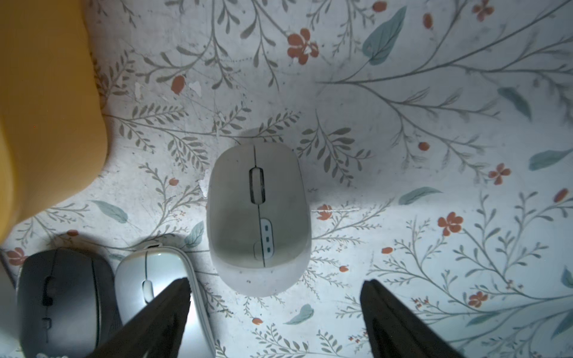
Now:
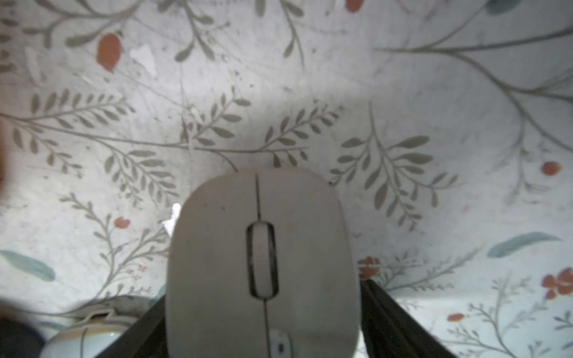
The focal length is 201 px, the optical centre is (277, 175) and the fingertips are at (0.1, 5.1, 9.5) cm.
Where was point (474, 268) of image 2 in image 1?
[392, 212]
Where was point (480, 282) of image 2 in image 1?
[398, 223]
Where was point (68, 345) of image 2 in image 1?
[136, 260]
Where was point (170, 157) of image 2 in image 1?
[206, 140]
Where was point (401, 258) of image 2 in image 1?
[345, 205]
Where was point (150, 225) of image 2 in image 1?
[190, 183]
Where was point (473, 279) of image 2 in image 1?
[393, 220]
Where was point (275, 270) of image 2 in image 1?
[264, 190]
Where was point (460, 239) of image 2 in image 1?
[379, 191]
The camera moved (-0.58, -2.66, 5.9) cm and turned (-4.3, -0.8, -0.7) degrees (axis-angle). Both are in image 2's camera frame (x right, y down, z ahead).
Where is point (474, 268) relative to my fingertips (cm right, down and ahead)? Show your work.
Match in image 1: (392, 212)
Lens distortion: small
With the camera's turn undone = (392, 212) rotated by (4.3, 0.8, 0.7) degrees = (394, 198)
Parallax in x = 394 - 474 = -80 px
Pixels from centre = 394 - 277 = 117 px
Depth = (focal length * move right - pixels from centre * move ahead) / parallax = (201 * (-0.58) - 117 * 5.9) / (-80) = (-116.58 - 690.3) / (-80) = -806.88 / (-80) = 10.1 cm
Right of the camera ~ 9.9 cm
Down from the camera ~ 4.4 cm
From the fingertips = (right, down, depth) - fingertips = (9.9, 4.4, 10.1) - (0.1, 5.1, 9.5) = (9.8, -0.7, 0.6) cm
Between the fingers? no
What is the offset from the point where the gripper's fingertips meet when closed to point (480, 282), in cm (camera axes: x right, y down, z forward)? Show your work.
Match in image 1: (398, 223)
Lens distortion: small
With the camera's turn undone = (398, 223) rotated by (4.3, 0.8, 0.7) degrees = (399, 209)
Parallax in x = 399 - 480 = -81 px
Pixels from centre = 399 - 277 = 122 px
Depth = (focal length * move right - pixels from centre * move ahead) / parallax = (201 * (-0.58) - 122 * 5.9) / (-81) = (-116.58 - 719.8) / (-81) = -836.38 / (-81) = 10.3 cm
Right of the camera ~ 10.4 cm
Down from the camera ~ 5.2 cm
From the fingertips = (right, down, depth) - fingertips = (10.4, 5.2, 10.3) - (0.1, 5.1, 9.5) = (10.3, 0.1, 0.8) cm
Between the fingers? no
